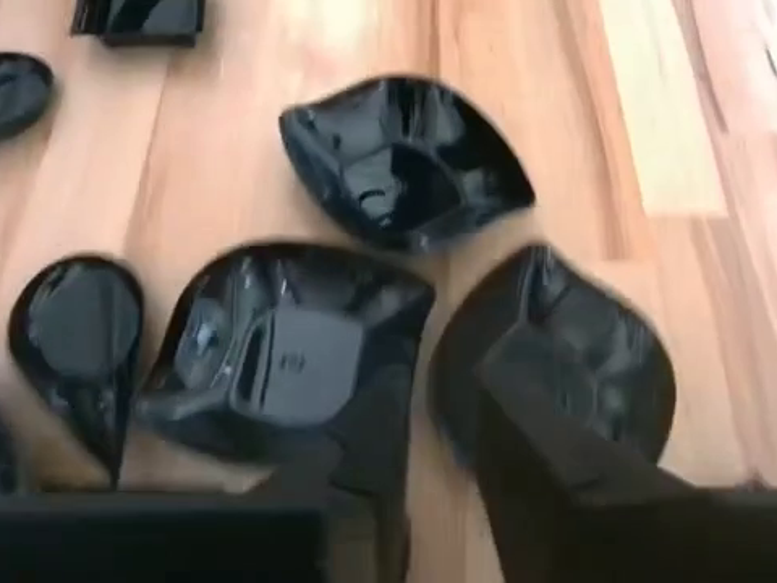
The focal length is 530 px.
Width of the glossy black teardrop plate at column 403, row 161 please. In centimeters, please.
A grasp on the glossy black teardrop plate at column 403, row 161 requires a jaw opening of about 8.1 cm.
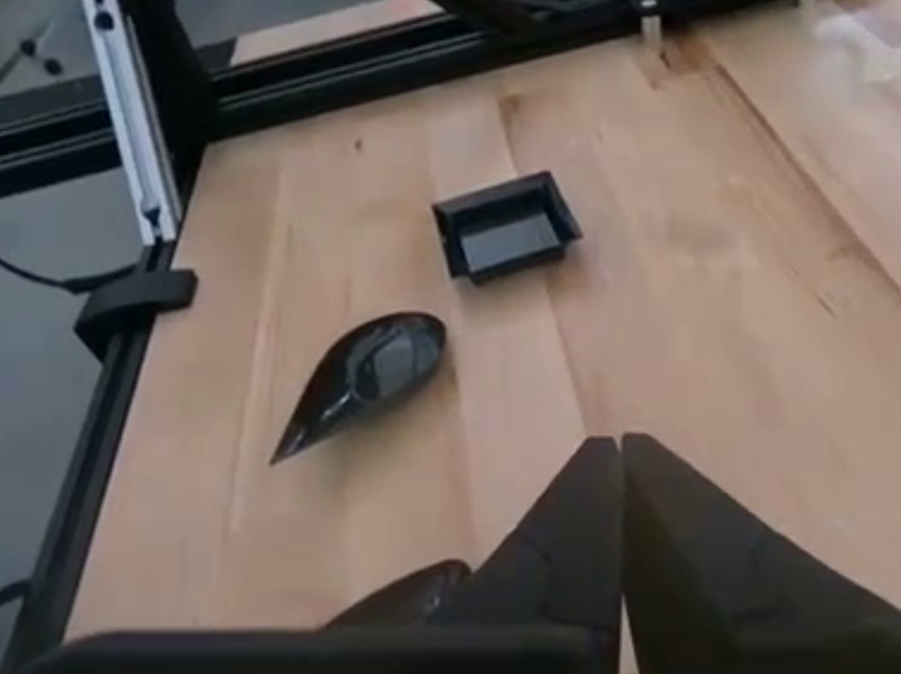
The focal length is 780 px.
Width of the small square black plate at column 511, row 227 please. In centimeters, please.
A grasp on the small square black plate at column 511, row 227 requires a jaw opening of about 6.2 cm.
